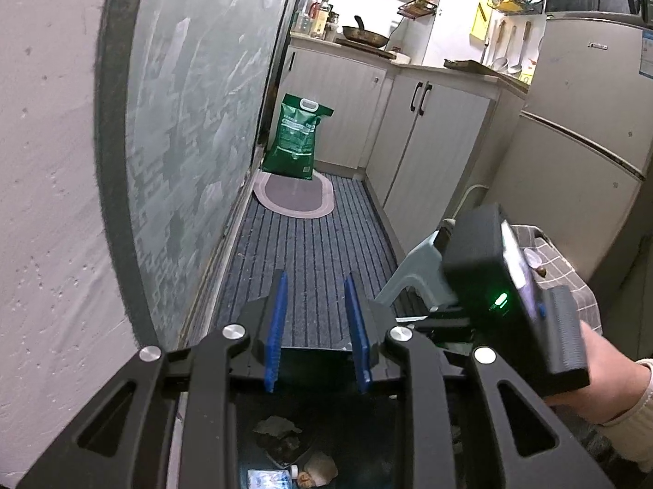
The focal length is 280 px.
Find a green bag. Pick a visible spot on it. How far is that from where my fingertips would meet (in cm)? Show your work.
Where the fingertips would meet: pixel (314, 281), depth ≈ 13.1 cm
Green bag: pixel (293, 148), depth ≈ 141.7 cm
Forward = object depth - fingertip depth = 141.7 - 13.1 = 128.6 cm
Right of the fingertips ≈ -10.9 cm
Down from the fingertips ≈ -33.5 cm
Straight-line distance = √(forward² + right² + down²) = √(128.6² + (-10.9)² + (-33.5)²) = 133.3 cm
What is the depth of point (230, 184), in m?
0.741
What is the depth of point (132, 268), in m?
0.214
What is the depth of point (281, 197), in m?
1.266
